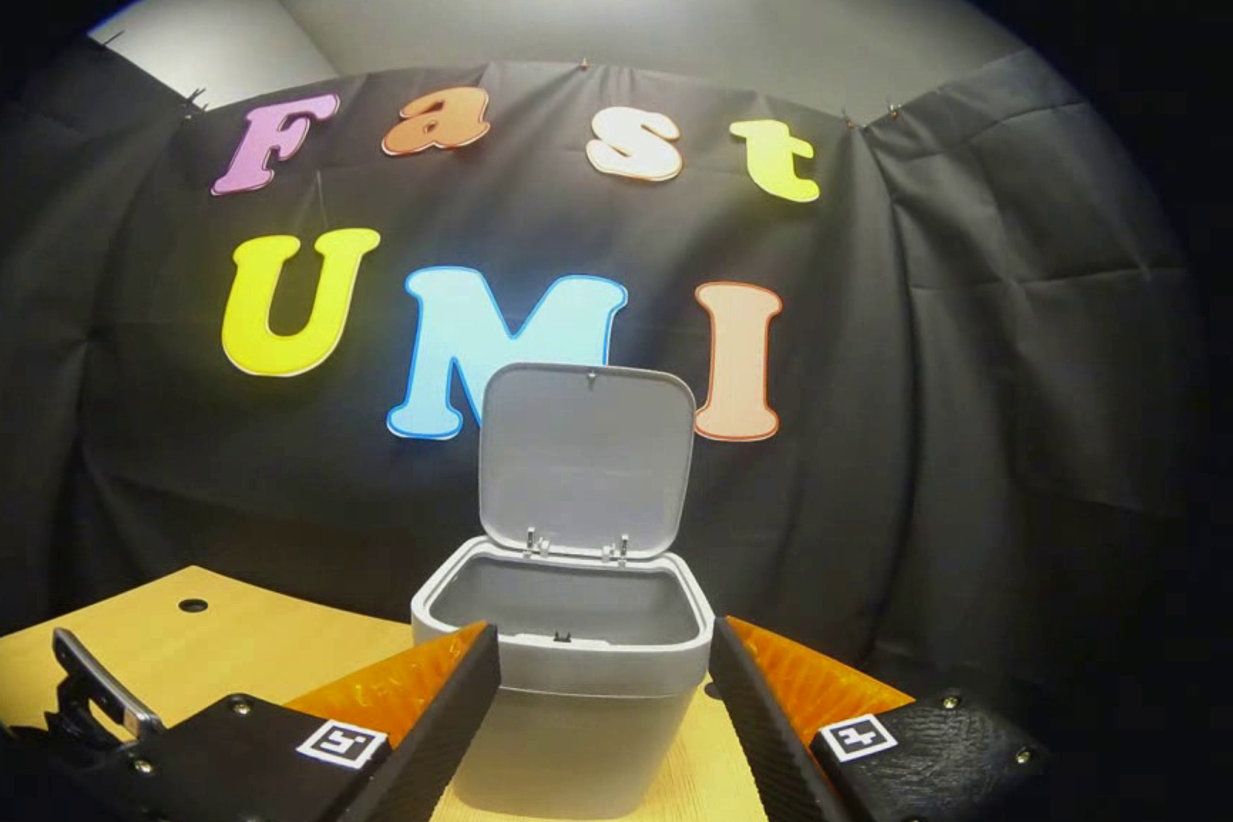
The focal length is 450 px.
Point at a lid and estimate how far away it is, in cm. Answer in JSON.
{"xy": [590, 423], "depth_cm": 38.9}
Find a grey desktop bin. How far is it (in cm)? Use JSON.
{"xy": [570, 576], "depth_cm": 40.2}
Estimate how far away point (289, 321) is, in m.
0.559
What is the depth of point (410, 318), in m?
0.609
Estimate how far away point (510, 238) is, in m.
0.638
